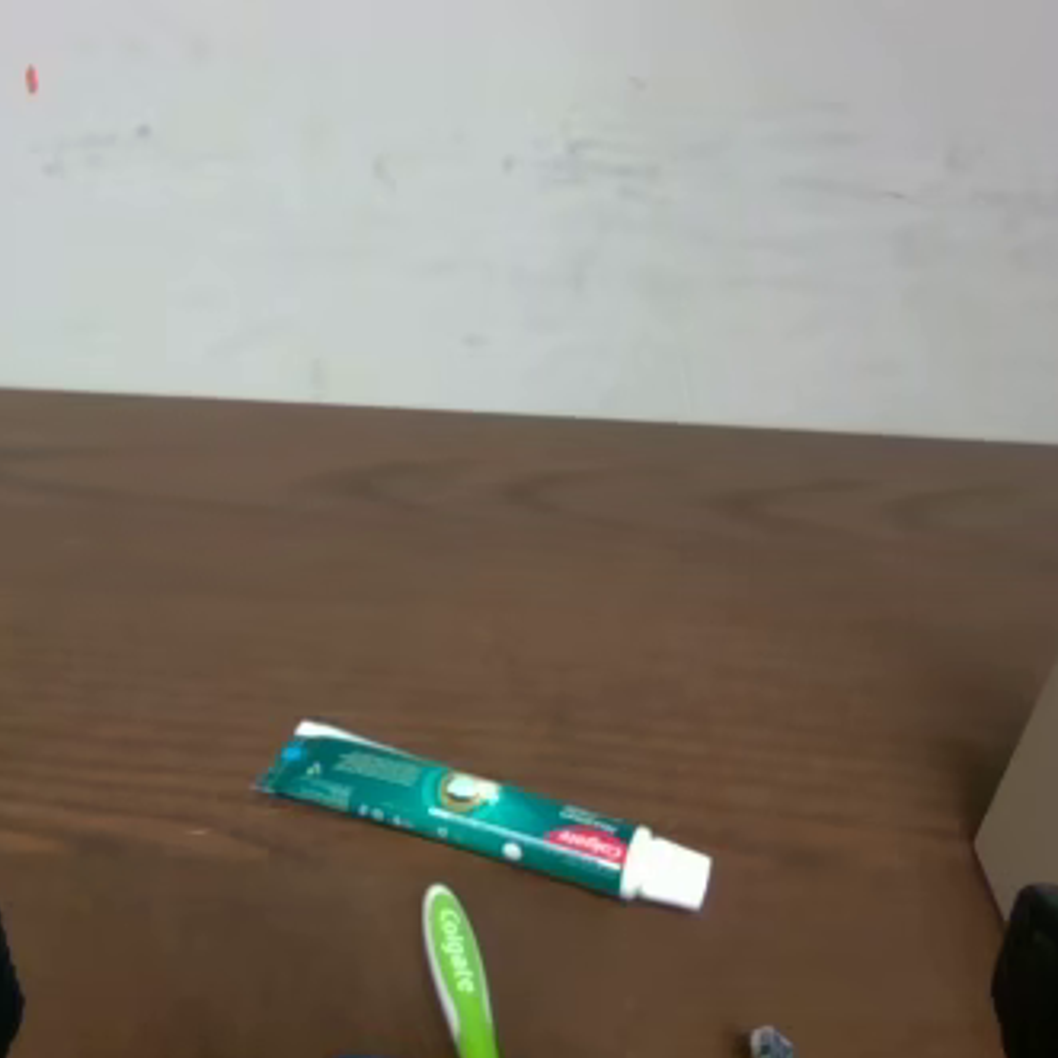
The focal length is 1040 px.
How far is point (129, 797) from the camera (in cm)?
33.4
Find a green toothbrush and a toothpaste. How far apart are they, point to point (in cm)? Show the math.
Green toothbrush: pixel (449, 931), depth ≈ 27.8 cm
Toothpaste: pixel (340, 771), depth ≈ 33.5 cm
Gap in the image plane ≈ 4.9 cm
Depth gap = 33.5 - 27.8 = 5.7 cm
Straight-line distance = √(gap in the image plane² + depth gap²) = √(4.9² + 5.7²) = 7.5 cm
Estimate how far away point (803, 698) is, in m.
0.404
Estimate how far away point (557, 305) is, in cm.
58.5
